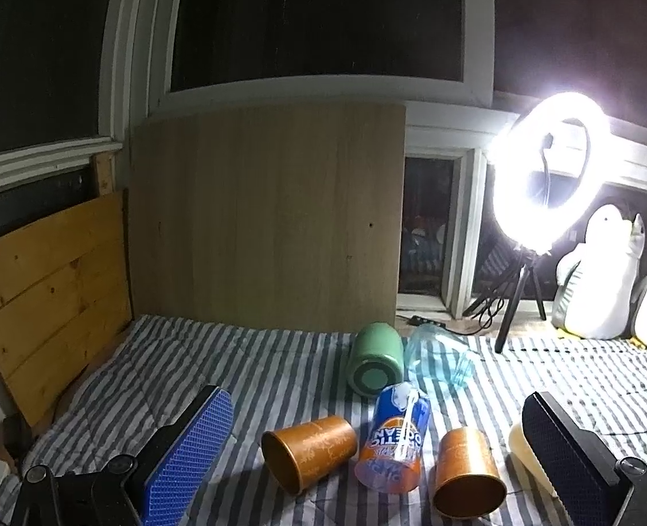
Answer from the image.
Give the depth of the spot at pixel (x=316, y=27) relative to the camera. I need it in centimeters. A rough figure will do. 56cm
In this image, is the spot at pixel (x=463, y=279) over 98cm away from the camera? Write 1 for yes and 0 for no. 0
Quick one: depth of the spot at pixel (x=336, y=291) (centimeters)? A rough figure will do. 61cm
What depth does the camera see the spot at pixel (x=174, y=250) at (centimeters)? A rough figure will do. 66cm
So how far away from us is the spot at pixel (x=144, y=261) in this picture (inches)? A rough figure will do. 27in
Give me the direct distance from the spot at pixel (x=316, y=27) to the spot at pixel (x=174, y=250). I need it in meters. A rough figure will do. 0.51m
